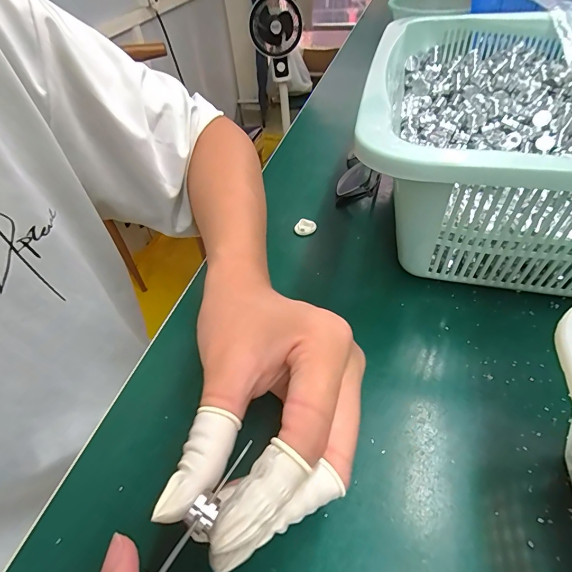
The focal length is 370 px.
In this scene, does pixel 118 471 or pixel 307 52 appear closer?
pixel 118 471

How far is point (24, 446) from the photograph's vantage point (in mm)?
245

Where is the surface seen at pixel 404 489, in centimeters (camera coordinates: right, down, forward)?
(6.0, 10.3, 18.5)

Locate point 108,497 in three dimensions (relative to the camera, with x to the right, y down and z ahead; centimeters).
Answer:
(-9.5, 11.3, 19.5)

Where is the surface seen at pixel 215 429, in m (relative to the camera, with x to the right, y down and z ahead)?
(-0.029, 0.059, 0.152)

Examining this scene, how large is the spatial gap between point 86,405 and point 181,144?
237mm

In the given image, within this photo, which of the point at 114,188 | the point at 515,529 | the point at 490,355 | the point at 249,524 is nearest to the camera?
the point at 249,524

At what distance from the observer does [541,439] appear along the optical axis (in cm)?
19.6

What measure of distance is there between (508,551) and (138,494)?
0.596ft

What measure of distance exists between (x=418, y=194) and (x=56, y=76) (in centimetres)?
24.5

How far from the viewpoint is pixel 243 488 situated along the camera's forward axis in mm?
130

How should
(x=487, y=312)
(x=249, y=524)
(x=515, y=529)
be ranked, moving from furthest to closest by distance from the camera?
(x=487, y=312) → (x=515, y=529) → (x=249, y=524)

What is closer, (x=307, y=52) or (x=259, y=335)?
(x=259, y=335)

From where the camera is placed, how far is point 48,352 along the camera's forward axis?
0.272 m

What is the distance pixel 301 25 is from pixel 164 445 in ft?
6.053

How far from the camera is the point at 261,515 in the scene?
12.6 cm

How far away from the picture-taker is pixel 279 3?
5.672 ft

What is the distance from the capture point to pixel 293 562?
0.169 m

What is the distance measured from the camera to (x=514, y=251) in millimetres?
226

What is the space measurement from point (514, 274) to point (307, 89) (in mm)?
2081

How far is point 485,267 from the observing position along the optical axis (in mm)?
248

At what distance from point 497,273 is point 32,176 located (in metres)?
0.322

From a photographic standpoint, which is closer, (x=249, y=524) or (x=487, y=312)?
(x=249, y=524)
